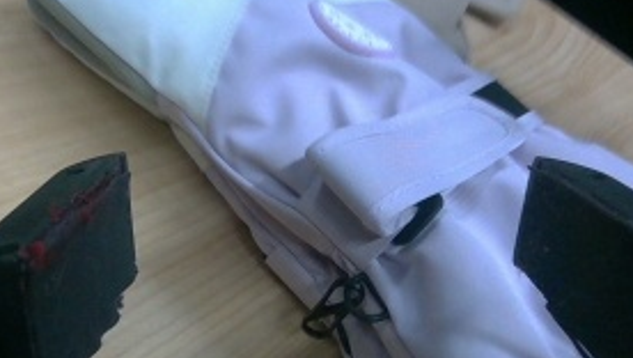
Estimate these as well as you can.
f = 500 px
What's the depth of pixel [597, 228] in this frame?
7.9 cm

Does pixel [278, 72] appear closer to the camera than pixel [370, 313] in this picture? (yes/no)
No

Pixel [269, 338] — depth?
16.2 cm

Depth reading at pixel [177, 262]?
16.7 cm

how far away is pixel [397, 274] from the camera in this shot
13.2 cm

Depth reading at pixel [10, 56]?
19.8 cm

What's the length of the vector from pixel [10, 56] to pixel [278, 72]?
12.2 cm

